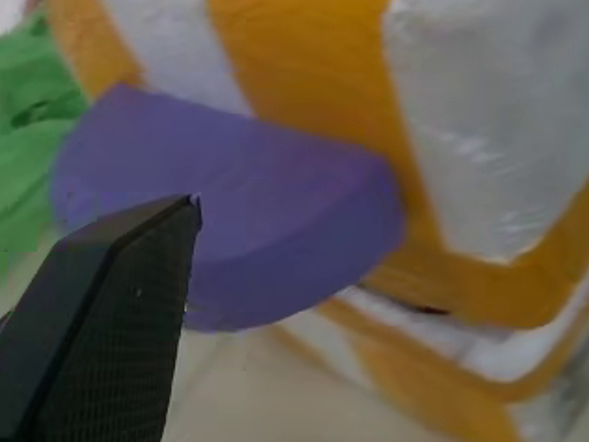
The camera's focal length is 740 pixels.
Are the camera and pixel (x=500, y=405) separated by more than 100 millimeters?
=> Yes
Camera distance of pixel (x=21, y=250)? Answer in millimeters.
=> 444 millimeters
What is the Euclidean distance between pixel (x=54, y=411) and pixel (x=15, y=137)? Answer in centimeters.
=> 47.7 centimeters
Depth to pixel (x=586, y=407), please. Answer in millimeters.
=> 265 millimeters
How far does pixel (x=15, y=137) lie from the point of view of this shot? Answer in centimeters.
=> 50.5 centimeters
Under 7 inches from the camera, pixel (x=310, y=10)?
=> Yes
